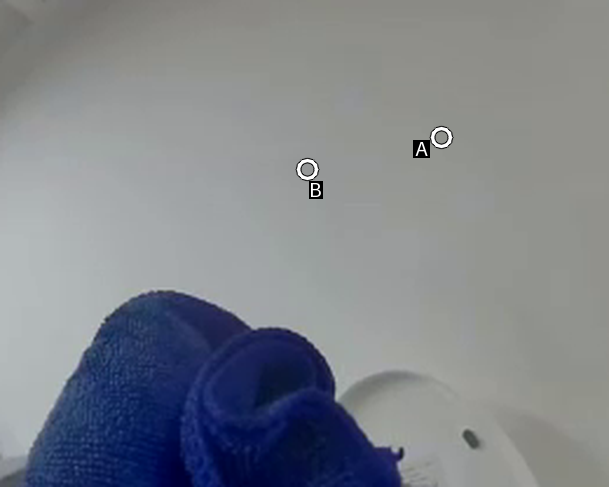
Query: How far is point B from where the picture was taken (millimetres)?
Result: 851 millimeters
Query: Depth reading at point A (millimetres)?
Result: 839 millimeters
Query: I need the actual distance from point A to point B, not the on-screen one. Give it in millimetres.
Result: 313 millimeters
